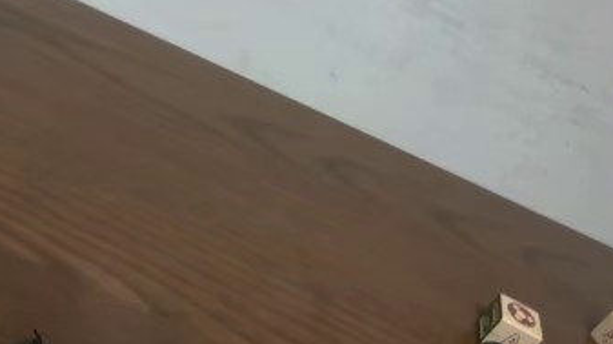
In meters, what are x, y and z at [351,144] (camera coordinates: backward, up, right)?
(-0.593, 0.027, 0.044)

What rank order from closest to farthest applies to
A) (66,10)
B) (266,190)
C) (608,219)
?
(266,190)
(66,10)
(608,219)

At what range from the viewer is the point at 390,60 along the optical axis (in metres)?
0.59

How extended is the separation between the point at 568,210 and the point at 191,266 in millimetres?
459

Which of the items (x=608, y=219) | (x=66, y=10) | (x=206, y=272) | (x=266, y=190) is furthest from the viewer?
(x=608, y=219)

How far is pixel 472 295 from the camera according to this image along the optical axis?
46.8cm

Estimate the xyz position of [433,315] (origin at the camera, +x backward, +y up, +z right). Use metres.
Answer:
(-0.425, -0.101, 0.088)

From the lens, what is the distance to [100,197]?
368 millimetres

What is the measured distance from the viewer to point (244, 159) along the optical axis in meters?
0.48

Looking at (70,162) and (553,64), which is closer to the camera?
(70,162)

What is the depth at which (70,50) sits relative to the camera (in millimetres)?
499

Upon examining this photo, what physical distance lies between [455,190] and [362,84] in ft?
0.47

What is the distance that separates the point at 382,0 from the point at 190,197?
0.28m

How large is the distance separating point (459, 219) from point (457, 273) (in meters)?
0.09

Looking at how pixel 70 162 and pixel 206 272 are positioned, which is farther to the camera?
pixel 70 162

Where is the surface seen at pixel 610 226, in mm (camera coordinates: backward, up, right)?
(-658, -58, 324)

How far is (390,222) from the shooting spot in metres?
0.50

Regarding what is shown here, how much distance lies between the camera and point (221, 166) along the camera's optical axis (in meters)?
0.46

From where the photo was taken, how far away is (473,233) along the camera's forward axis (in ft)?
1.81

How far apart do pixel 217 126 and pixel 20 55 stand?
16.9 cm

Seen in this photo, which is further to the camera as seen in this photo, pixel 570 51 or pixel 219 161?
pixel 570 51

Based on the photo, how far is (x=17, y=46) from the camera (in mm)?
465

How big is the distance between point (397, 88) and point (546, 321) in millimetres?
255
